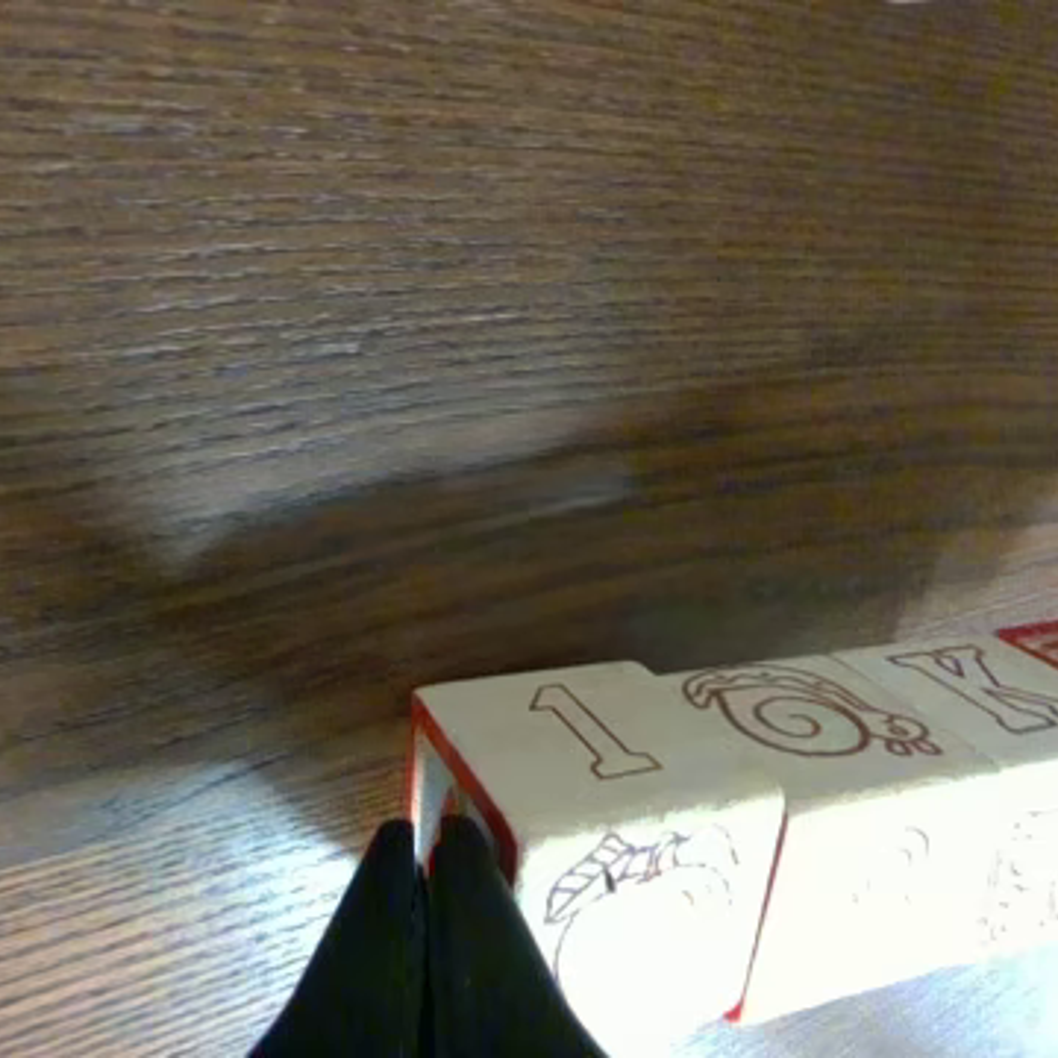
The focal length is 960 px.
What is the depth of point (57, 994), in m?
0.099
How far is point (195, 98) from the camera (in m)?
0.079
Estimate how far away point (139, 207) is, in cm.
8.0
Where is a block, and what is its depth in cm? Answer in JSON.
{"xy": [627, 806], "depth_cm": 8.9}
